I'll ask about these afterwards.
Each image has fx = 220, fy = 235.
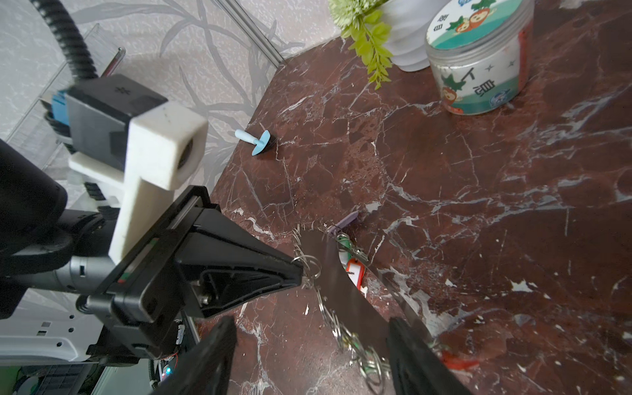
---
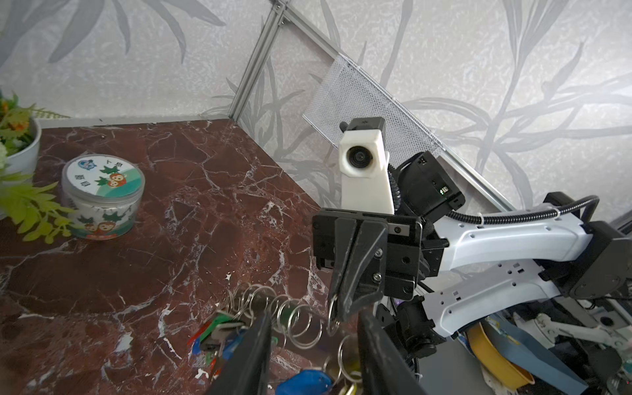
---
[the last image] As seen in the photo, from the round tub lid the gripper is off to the right.
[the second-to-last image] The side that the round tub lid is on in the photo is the right.
